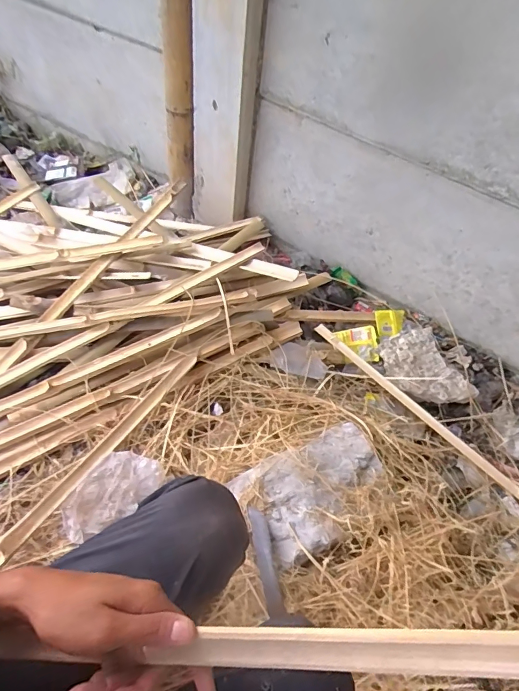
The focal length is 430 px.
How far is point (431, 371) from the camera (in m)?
1.047
